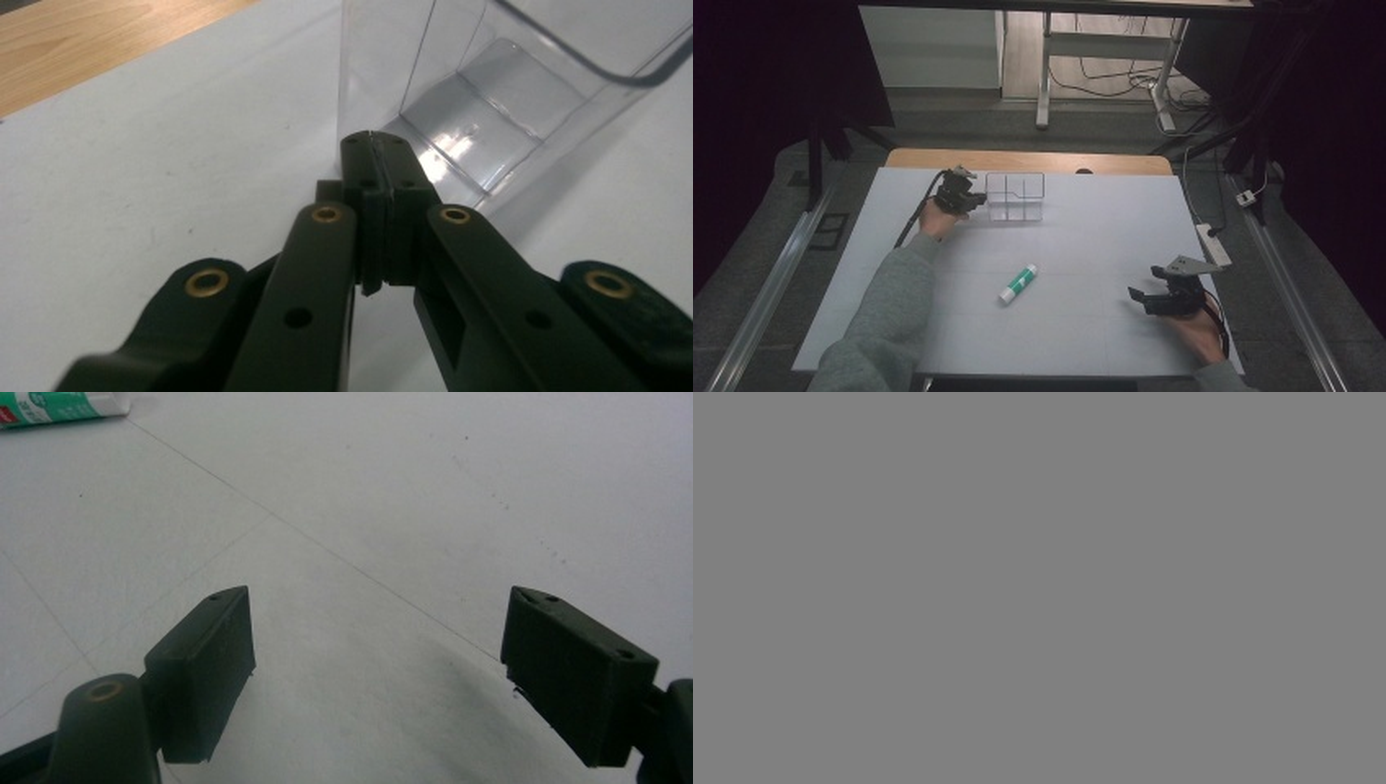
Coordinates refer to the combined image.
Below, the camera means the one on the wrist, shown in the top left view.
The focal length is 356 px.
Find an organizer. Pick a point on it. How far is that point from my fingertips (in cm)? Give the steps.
Where the fingertips would meet: at (362, 180), depth ≈ 10.8 cm
Organizer: at (490, 90), depth ≈ 17.5 cm
Ahead = object depth − fingertip depth = 17.5 − 10.8 = 6.7 cm
Right of the fingertips ≈ 6.7 cm
Down from the fingertips ≈ -4.8 cm
Total distance = √(ahead² + right² + down²) = √(6.7² + 6.7² + (-4.8)²) = 10.6 cm
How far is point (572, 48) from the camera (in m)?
0.191
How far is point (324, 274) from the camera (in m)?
0.064
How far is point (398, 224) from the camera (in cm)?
8.9
